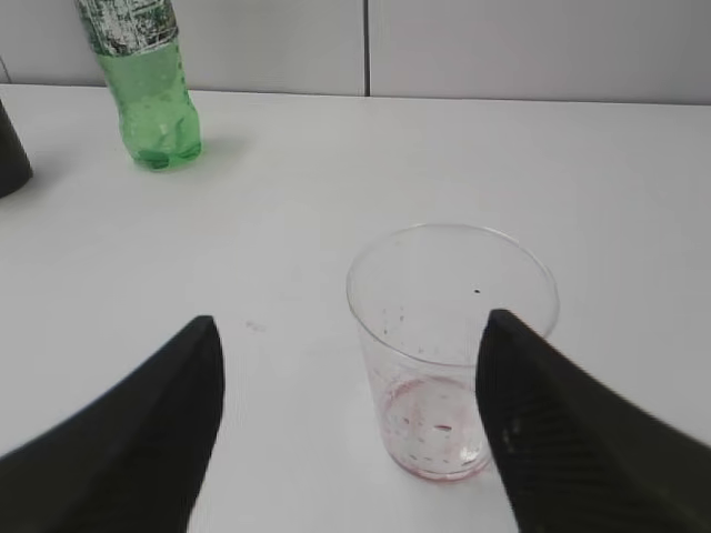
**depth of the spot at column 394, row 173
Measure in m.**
0.403

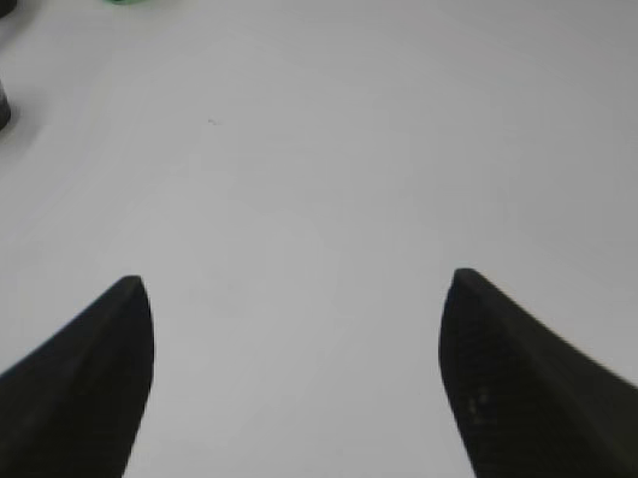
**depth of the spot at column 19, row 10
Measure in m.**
0.534

